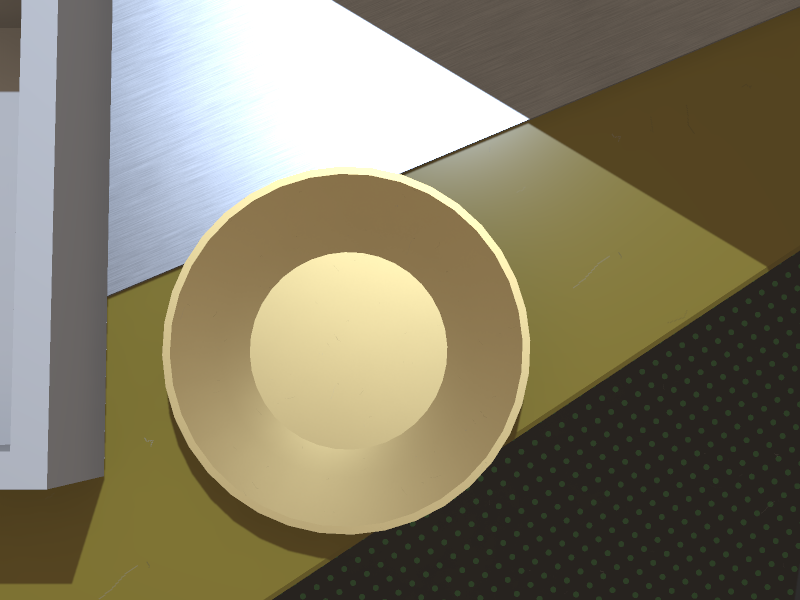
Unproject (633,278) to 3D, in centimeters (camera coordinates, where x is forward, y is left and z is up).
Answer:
(48.0, -9.7, 0.9)

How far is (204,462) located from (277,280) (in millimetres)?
80

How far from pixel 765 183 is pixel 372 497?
209mm

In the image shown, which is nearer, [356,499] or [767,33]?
[356,499]

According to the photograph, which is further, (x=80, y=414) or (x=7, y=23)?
(x=7, y=23)

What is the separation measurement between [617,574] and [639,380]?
20.2 cm

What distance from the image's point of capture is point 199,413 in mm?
457

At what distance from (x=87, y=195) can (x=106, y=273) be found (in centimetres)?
4.1

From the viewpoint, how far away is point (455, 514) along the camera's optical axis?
120.1cm

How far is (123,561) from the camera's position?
0.471m

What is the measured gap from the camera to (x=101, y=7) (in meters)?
0.471

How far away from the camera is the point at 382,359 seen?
47.4cm

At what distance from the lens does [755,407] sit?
1.209 meters

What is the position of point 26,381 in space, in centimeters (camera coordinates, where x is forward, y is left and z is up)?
(40.0, 12.9, -2.8)

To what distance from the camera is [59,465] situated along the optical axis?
41.1 cm

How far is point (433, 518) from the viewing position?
1.201 meters

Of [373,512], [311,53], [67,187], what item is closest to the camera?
[67,187]
